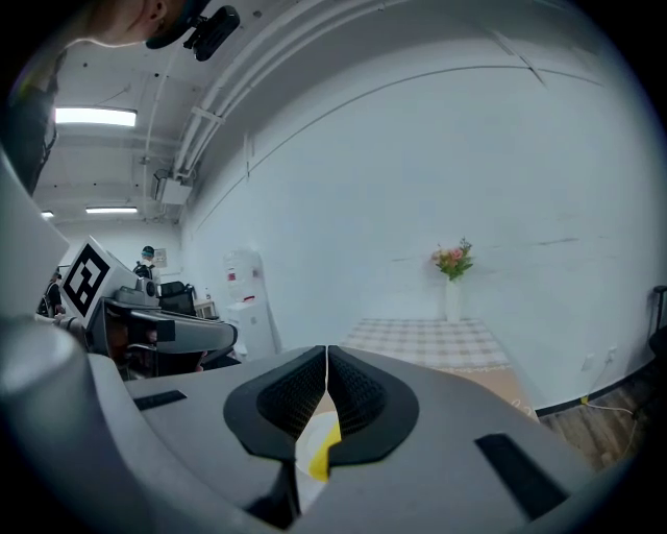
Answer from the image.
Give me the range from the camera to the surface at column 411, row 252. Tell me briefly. It's roughly 28.3 in from the lens.
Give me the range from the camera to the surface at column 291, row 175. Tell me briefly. It's roughly 42.9 in from the lens.
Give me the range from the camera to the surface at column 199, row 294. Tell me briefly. It's roughly 110.3 in from the lens.
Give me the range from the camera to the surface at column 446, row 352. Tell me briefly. It's roughly 16.5 in from the lens.
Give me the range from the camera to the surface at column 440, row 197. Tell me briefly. It's roughly 24.2 in from the lens.
